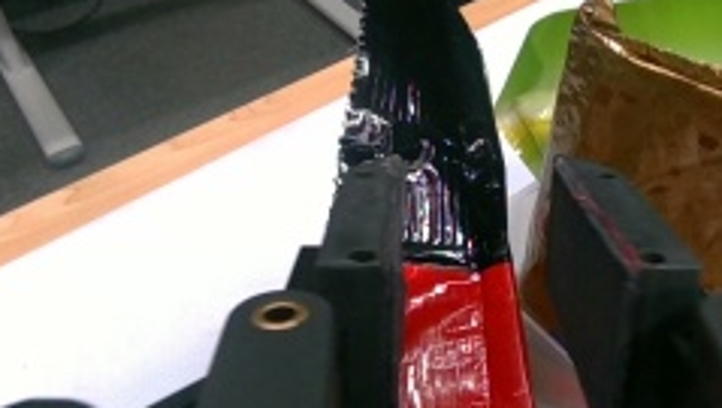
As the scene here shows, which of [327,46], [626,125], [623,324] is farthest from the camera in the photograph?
[327,46]

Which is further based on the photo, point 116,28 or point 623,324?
point 116,28

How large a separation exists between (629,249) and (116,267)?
336 millimetres

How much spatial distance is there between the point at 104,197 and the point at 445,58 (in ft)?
1.103

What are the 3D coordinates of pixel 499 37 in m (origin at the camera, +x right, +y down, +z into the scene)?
(0.111, -0.132, 0.510)

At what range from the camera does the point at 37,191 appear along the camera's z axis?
1.341m

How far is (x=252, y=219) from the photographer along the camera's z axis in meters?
0.390

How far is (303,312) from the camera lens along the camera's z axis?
7.0cm

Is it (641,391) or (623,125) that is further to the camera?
(623,125)

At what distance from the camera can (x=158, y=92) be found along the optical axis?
5.075ft

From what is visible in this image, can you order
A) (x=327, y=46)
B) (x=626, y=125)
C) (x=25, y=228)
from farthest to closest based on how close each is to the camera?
(x=327, y=46) > (x=25, y=228) > (x=626, y=125)

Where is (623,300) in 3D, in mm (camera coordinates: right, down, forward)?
(31, 11, 76)

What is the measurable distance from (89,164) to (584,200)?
4.683 ft

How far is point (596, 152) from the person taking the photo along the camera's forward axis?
20.1cm

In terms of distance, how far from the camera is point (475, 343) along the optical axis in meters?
0.088

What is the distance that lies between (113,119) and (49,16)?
0.503 m

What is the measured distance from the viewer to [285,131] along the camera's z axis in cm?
44.1

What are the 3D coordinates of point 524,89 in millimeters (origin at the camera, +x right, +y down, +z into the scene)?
(65, -45, 254)

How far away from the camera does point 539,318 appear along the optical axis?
0.897 ft

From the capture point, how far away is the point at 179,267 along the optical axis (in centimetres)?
36.8

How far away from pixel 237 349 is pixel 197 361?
28.0cm

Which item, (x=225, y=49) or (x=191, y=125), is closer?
(x=191, y=125)
